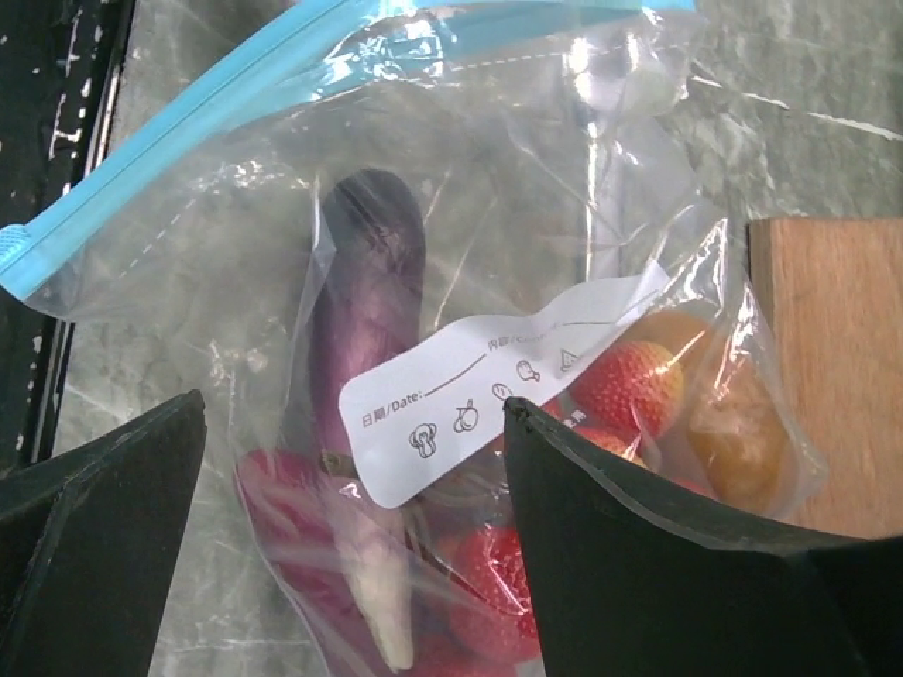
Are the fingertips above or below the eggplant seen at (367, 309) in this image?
below
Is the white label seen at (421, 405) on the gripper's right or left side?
right
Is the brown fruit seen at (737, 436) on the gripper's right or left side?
right
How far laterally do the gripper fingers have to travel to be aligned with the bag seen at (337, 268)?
left: 0.007 m
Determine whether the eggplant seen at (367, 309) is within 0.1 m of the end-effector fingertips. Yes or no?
yes
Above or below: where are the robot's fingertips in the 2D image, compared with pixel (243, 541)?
above
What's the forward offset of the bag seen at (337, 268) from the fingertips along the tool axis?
0.078 m
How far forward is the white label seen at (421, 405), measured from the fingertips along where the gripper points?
0.015 m
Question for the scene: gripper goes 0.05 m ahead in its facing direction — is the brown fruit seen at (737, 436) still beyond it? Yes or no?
no
